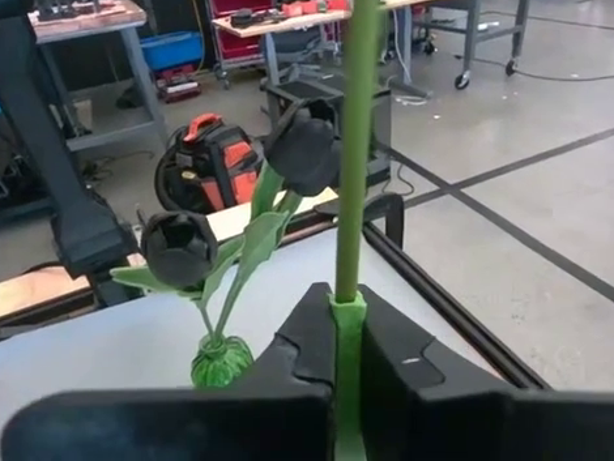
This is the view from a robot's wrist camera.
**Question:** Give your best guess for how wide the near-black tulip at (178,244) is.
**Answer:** 3.3 cm.

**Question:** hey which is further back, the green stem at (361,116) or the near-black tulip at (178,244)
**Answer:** The near-black tulip.

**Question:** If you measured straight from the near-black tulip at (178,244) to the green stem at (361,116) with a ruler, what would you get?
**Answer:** 12.1 cm.

